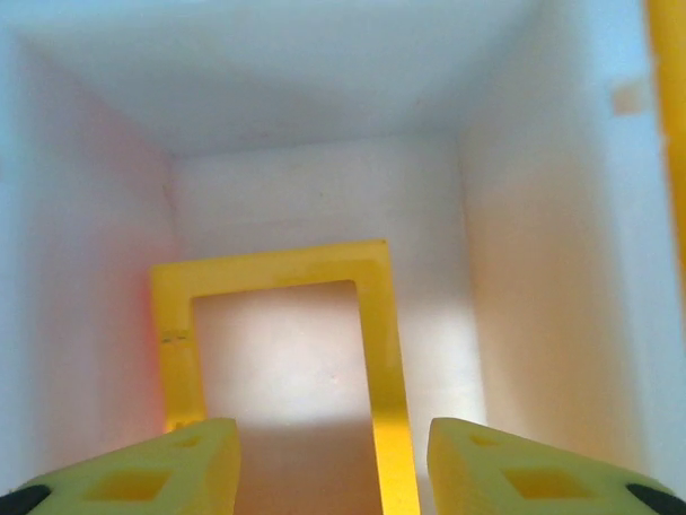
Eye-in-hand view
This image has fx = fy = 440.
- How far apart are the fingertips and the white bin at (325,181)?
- 9 cm
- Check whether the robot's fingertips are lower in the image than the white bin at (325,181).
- yes
